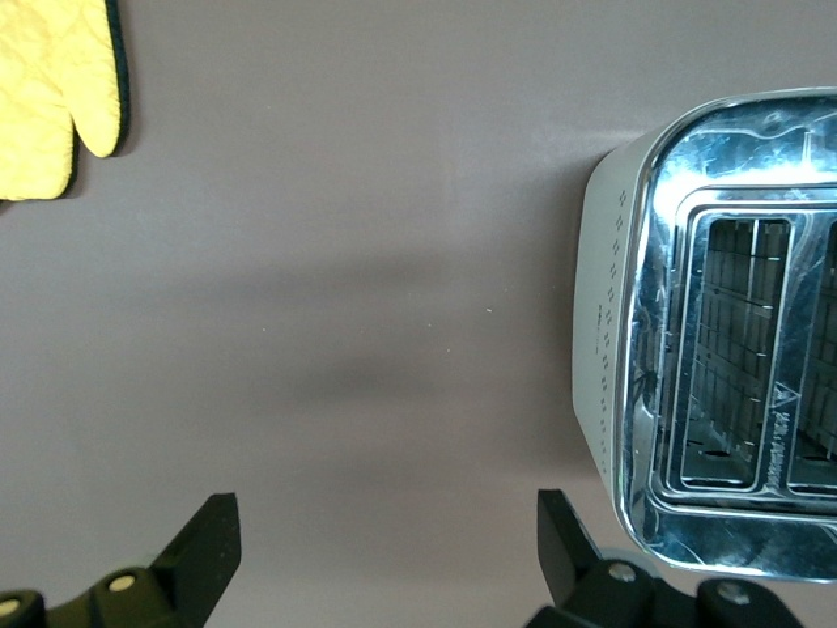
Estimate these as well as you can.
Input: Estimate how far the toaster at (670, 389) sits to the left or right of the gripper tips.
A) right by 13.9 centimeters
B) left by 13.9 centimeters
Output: A
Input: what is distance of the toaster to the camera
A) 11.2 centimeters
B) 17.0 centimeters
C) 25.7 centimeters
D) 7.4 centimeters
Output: C
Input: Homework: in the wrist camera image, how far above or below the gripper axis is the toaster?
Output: Up by 1.1 centimeters.
